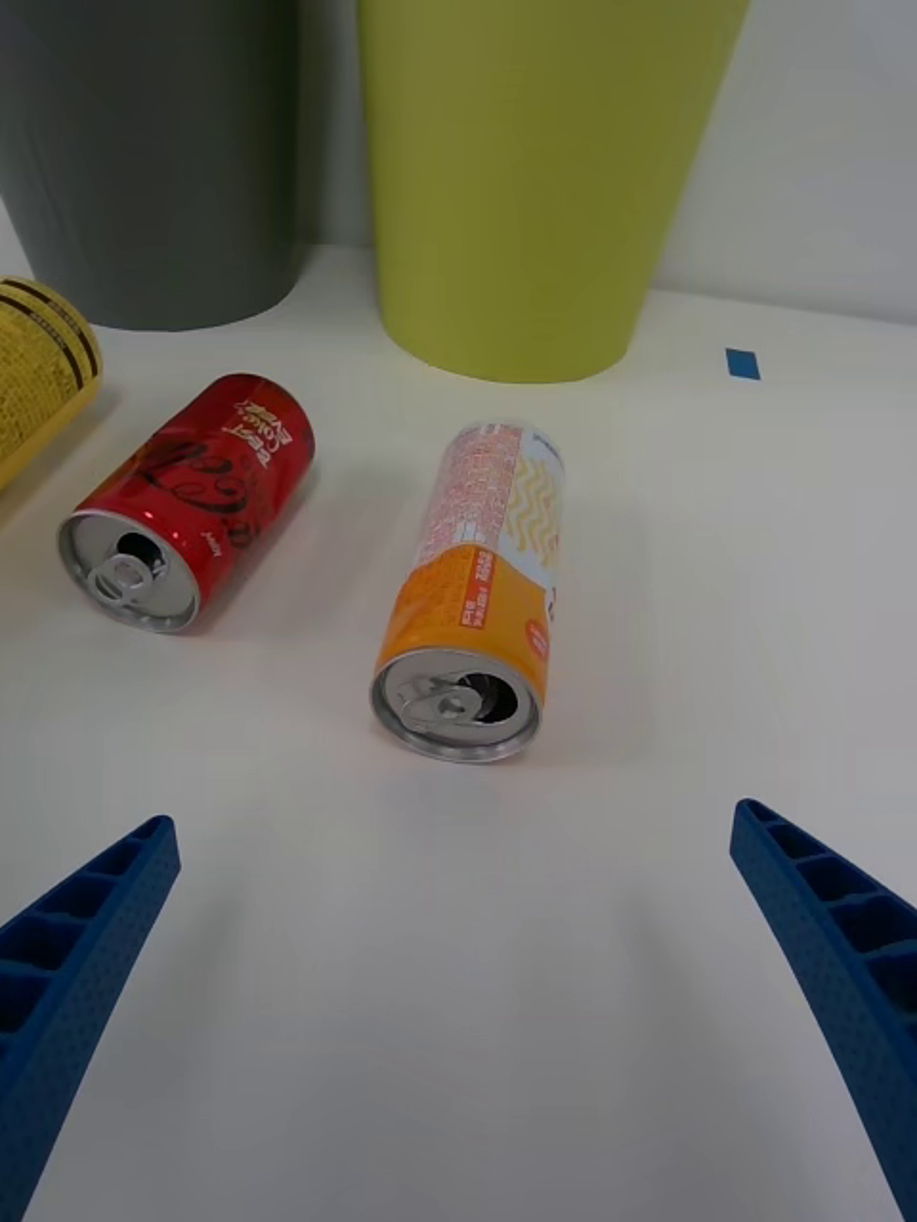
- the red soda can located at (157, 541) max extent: 11.1 cm
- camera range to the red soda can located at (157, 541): 24.1 cm
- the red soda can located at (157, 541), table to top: 5.1 cm
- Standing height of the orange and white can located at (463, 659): 5.2 cm
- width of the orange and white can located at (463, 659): 4.8 cm
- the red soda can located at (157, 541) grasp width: 5.2 cm
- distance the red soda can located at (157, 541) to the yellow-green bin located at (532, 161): 24.1 cm
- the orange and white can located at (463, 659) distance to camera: 21.5 cm
